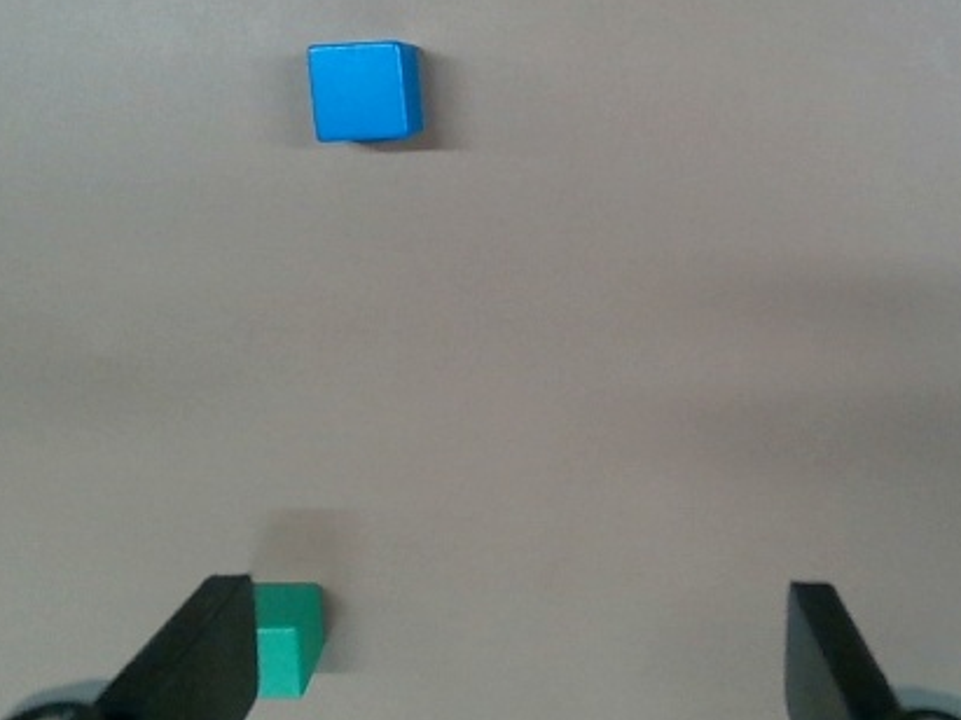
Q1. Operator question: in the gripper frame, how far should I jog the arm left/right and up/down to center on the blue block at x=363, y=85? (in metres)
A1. 0.104 m left, then 0.122 m up.

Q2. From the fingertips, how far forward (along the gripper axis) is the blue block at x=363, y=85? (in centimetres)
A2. About 32.4 cm.

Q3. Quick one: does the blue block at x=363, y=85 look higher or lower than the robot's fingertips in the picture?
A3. Higher.

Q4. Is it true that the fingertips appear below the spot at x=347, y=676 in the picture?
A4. No.

